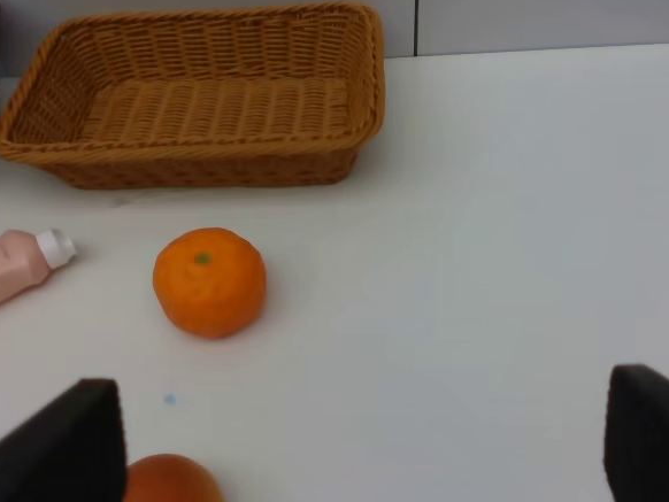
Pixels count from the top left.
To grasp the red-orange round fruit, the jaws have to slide left.
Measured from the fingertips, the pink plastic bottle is 419 mm away.
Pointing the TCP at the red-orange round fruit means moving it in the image down.
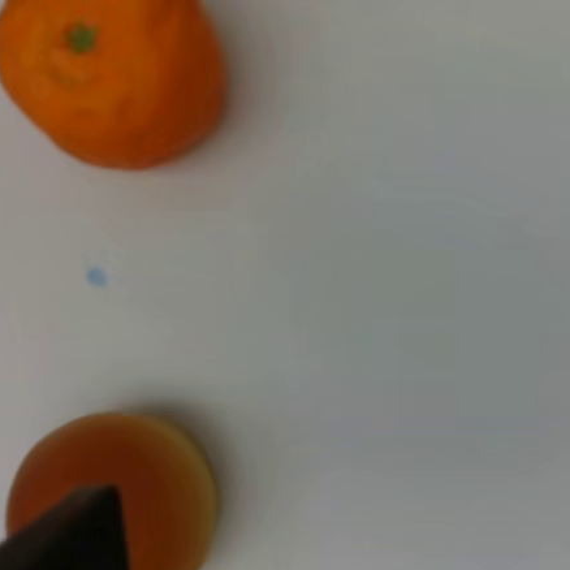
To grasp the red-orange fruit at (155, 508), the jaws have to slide left.
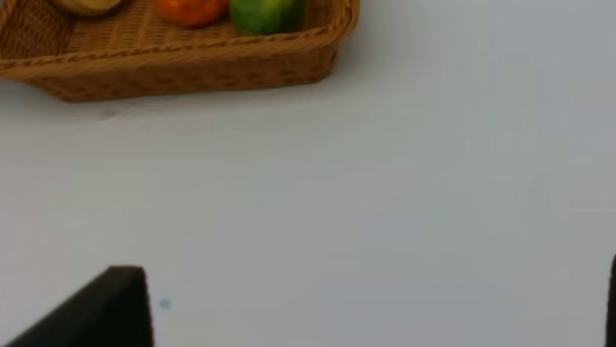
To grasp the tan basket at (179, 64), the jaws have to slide left.
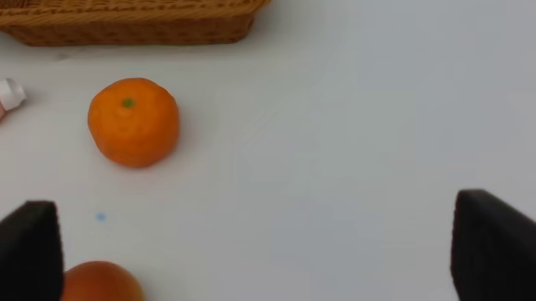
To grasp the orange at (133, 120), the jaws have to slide left.
